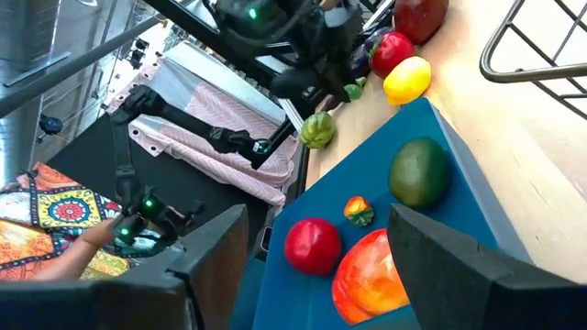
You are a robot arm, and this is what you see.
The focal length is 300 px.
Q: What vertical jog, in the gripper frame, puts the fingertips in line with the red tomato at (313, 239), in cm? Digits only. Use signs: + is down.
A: 13.2
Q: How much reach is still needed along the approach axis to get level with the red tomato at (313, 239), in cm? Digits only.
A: 17.6
